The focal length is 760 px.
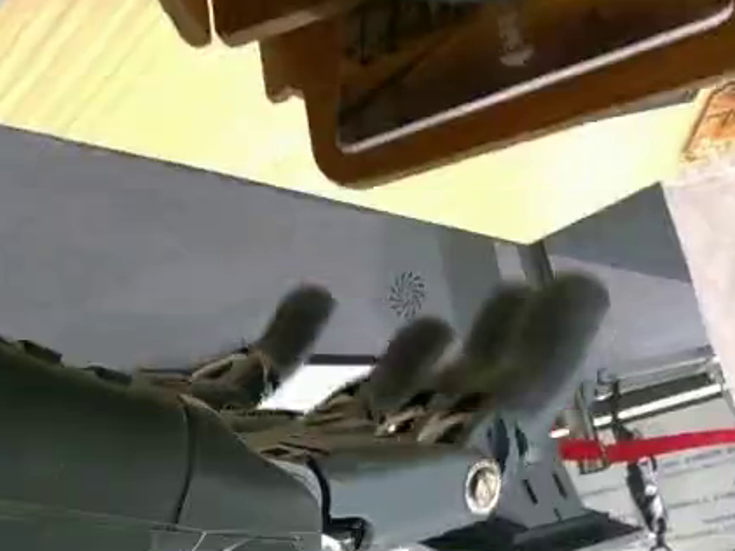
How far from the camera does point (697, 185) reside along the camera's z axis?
66.9cm

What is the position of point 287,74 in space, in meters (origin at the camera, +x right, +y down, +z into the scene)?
(-0.016, -0.041, 0.155)

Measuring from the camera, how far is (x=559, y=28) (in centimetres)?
10.0

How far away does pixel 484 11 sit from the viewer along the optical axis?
0.11m

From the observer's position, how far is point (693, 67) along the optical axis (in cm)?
12.7

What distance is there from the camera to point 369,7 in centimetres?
12.5

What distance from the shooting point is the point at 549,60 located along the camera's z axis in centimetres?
9.6

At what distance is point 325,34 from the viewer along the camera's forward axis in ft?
0.51

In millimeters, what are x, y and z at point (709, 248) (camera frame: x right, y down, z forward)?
(314, -25, 668)

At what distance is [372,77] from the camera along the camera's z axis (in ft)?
0.36

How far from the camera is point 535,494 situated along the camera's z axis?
1311 mm
